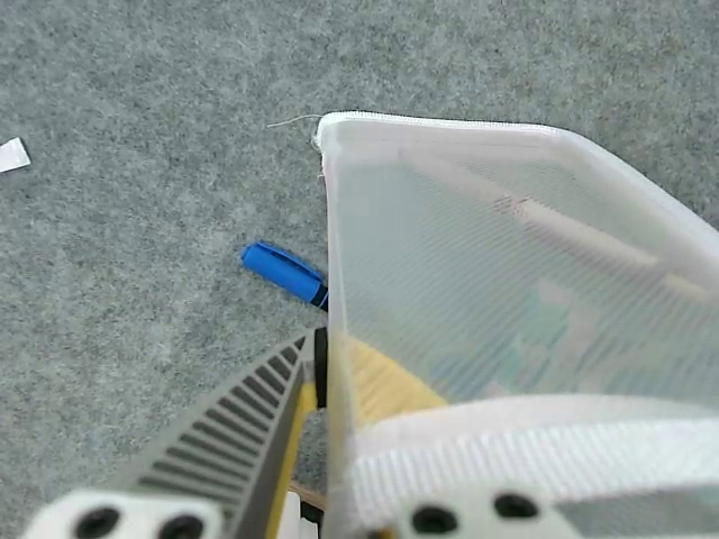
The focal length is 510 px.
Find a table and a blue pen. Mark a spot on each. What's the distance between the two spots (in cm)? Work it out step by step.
Table: at (136, 135), depth ≈ 23.1 cm
Blue pen: at (282, 271), depth ≈ 23.1 cm
Difference in the image plane ≈ 9.0 cm
Depth difference = 23.1 - 23.1 = 0.0 cm
Total distance = √(difference in the image plane² + depth difference²) = √(9.0² + 0.0²) = 9.0 cm
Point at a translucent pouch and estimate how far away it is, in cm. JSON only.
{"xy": [494, 271], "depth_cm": 18.7}
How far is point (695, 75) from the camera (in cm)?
22.0
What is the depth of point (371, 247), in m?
0.18
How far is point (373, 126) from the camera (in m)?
0.23
